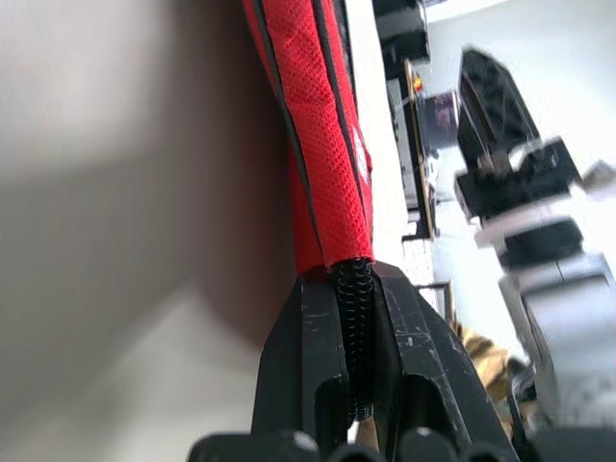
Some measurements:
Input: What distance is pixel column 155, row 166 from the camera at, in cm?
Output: The depth is 10.5 cm.
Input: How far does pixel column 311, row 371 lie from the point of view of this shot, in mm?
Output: Approximately 61 mm.
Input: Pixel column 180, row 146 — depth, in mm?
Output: That's 115 mm.
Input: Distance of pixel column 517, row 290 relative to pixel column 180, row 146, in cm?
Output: My estimate is 18.7 cm.
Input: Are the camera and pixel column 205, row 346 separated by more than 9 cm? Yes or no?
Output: yes
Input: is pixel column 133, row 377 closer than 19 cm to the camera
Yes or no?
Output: yes
